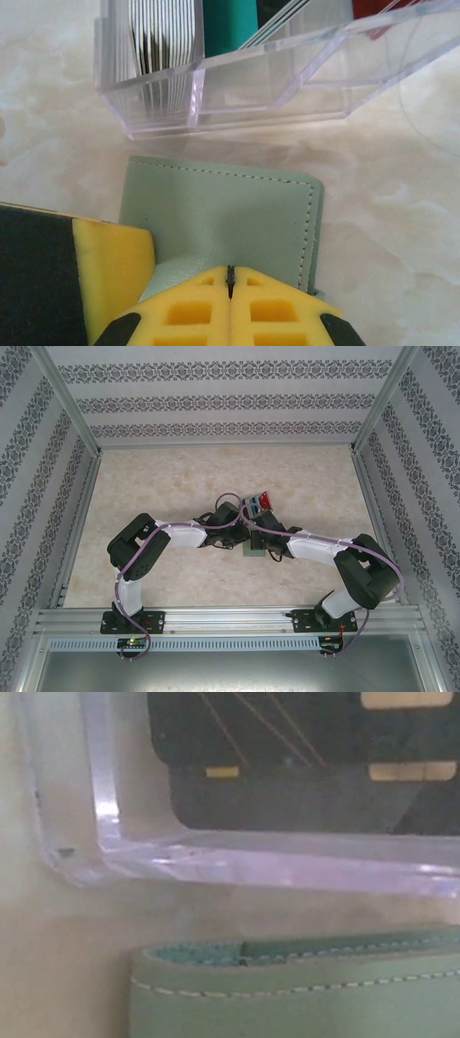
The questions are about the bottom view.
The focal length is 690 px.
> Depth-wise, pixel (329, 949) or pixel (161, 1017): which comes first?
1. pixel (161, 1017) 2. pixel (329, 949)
1
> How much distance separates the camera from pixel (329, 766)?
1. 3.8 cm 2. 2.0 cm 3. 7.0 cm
3
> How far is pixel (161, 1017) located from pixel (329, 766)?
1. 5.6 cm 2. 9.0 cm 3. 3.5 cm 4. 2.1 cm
3
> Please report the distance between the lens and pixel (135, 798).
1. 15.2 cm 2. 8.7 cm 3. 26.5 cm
2
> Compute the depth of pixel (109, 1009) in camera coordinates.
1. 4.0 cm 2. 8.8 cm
2
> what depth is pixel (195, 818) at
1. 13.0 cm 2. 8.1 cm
2
